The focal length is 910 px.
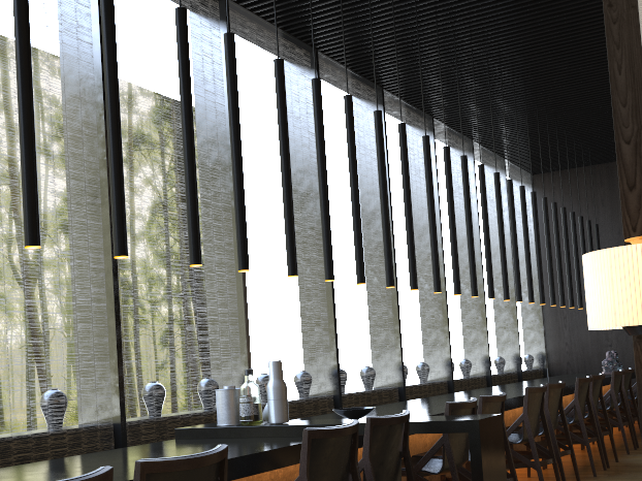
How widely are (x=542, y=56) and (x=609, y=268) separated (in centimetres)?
719

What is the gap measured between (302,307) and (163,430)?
8.72ft

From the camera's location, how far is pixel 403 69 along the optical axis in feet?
30.7

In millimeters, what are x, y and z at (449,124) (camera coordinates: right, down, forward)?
(1591, -1431, 11593)

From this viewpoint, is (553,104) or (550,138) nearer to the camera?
(553,104)

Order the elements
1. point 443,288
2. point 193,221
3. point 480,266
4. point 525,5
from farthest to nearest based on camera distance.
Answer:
point 480,266 > point 443,288 > point 525,5 > point 193,221

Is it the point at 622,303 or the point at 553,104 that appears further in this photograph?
the point at 553,104

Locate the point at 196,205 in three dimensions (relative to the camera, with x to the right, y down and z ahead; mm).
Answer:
(-598, -165, 4390)

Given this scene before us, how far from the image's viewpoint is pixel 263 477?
180 inches

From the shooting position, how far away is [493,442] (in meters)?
4.44

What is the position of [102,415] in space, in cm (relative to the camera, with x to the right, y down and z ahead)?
(-132, 105, 541)

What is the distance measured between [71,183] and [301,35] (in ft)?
10.8

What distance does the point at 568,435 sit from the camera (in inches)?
279

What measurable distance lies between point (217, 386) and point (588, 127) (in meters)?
7.51

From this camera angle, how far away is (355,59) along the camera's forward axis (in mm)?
8900

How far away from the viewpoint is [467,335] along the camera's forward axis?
11.6 metres

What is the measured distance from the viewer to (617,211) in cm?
1450

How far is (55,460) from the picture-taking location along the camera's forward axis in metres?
4.14

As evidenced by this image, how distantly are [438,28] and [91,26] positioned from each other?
11.4ft

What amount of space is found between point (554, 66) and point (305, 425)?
241 inches

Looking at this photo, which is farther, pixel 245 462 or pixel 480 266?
pixel 480 266

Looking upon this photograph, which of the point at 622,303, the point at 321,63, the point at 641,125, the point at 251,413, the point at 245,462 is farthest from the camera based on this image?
the point at 321,63

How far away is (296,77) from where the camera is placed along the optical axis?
8595 millimetres
